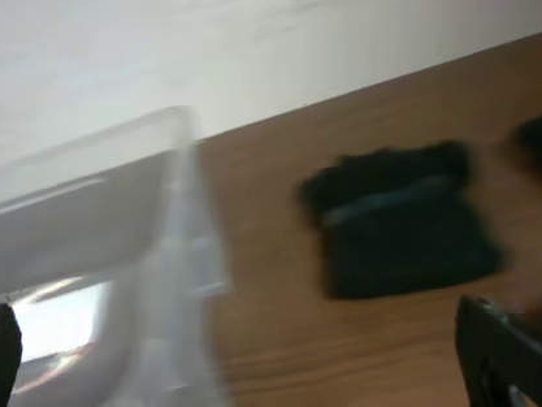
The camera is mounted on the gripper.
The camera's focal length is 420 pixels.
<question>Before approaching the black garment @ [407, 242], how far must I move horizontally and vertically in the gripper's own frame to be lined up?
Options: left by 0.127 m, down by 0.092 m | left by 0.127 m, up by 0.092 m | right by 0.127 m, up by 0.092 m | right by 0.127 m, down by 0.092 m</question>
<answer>right by 0.127 m, down by 0.092 m</answer>
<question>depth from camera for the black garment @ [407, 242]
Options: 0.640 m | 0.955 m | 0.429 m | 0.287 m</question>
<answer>0.287 m</answer>
